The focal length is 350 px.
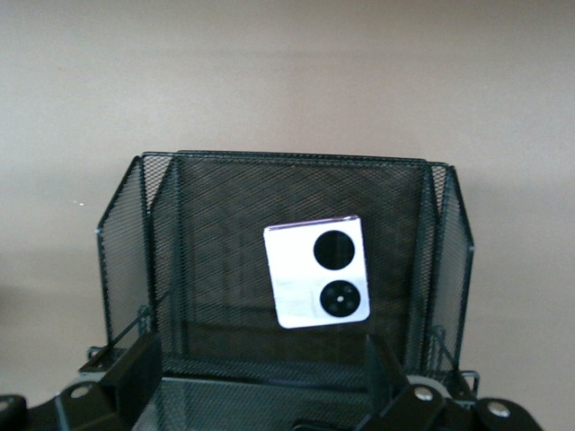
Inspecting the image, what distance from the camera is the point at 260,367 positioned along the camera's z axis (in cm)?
22.9

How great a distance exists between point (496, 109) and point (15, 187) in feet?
1.60

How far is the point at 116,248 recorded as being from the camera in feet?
0.81

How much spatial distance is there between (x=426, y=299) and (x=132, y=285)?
245 millimetres

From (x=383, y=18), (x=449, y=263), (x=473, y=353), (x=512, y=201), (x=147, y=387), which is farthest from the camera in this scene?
(x=473, y=353)

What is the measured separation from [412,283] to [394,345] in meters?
0.07

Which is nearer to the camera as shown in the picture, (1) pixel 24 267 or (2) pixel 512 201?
(2) pixel 512 201

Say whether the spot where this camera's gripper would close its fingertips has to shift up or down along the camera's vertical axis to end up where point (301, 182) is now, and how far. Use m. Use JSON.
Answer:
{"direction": "up", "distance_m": 0.093}

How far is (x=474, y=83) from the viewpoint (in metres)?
0.31

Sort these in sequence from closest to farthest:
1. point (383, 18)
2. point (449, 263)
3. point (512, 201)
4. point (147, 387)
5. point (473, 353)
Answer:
point (147, 387) < point (449, 263) < point (383, 18) < point (512, 201) < point (473, 353)

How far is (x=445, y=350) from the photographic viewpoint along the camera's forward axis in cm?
25.1

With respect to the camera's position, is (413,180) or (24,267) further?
(24,267)

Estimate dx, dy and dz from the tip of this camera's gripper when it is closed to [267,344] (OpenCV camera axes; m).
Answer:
(-0.013, 0.077, 0.208)

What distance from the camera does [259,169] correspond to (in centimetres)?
33.8

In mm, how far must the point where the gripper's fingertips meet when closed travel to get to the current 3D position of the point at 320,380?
75

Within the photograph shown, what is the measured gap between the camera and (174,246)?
34.6 centimetres

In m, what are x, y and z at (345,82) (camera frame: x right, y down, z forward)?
(0.051, -0.124, 0.319)

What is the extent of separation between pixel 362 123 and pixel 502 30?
0.466ft

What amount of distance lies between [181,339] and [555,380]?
1.296ft

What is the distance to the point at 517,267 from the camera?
34.0 cm

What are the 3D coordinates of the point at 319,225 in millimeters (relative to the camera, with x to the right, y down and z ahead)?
(22, 7, 262)

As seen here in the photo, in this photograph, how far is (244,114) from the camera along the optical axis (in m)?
0.33

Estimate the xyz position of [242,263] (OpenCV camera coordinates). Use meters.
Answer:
(-0.049, 0.048, 0.360)

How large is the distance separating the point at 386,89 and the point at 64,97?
315 millimetres

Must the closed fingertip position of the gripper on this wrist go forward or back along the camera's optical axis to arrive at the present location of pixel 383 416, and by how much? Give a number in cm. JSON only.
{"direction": "back", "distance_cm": 7.2}

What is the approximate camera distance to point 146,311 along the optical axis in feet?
0.97

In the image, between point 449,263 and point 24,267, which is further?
point 24,267
